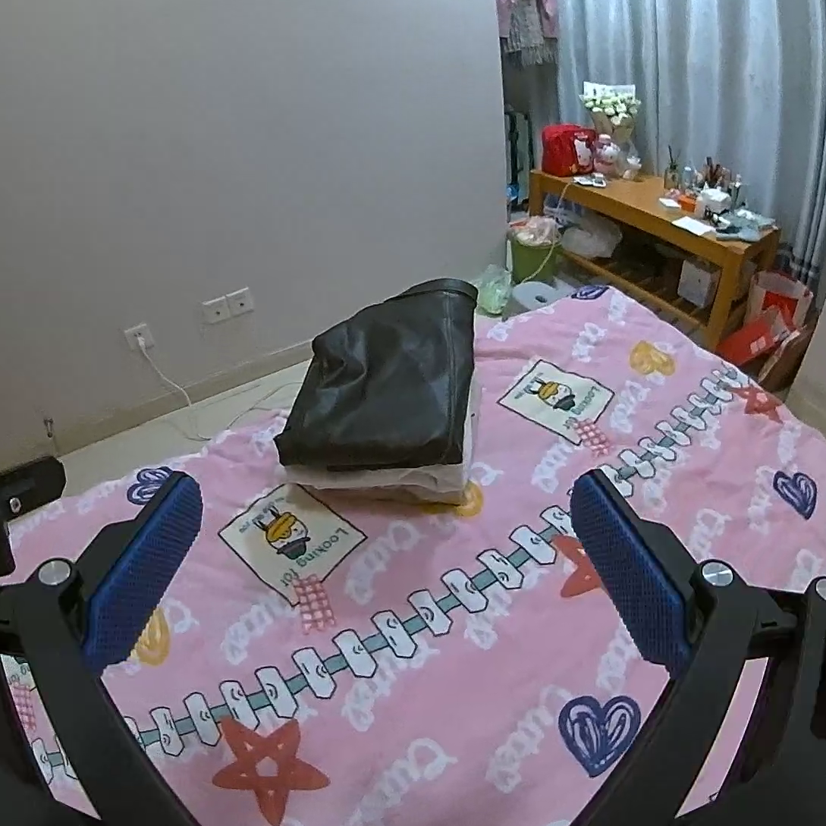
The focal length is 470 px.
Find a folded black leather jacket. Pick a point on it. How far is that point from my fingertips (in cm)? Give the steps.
Where the fingertips would meet: pixel (382, 476), depth ≈ 12.9 cm
Folded black leather jacket: pixel (388, 381), depth ≈ 75.3 cm
Ahead = object depth - fingertip depth = 75.3 - 12.9 = 62.4 cm
Right of the fingertips ≈ 1.5 cm
Down from the fingertips ≈ 2.1 cm
Total distance = √(ahead² + right² + down²) = √(62.4² + 1.5² + 2.1²) = 62.5 cm
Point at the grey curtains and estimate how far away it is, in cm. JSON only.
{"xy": [695, 32], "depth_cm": 134.0}
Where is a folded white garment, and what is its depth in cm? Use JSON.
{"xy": [392, 484], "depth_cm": 68.1}
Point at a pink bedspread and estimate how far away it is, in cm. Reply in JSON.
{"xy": [698, 487], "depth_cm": 62.4}
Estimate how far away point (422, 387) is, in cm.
73.4
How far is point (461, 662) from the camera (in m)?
0.507
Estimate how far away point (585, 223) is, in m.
1.921
